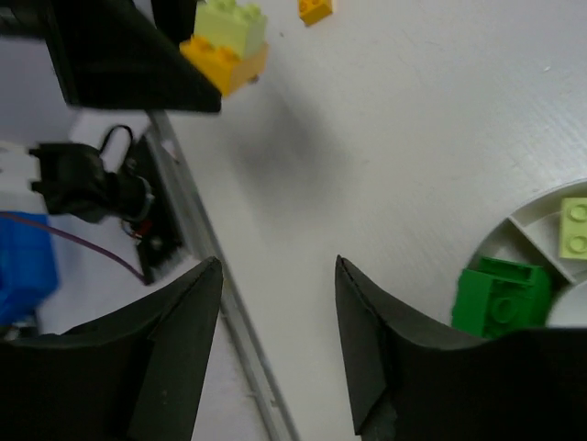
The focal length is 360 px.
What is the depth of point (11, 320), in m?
0.732
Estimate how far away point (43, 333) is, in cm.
71.7
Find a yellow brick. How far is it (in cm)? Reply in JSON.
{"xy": [229, 73], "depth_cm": 20.0}
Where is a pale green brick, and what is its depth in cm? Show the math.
Location: (229, 25)
Edges: (195, 21), (265, 34)
Apparent size = √((265 − 195)² + (34 − 21)²) = 71 px
Real size ≈ 4.2 cm
Depth = focal length × real size ÷ apparent size = 360 × 4.2 ÷ 71 = 21.3 cm
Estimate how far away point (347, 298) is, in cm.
12.6
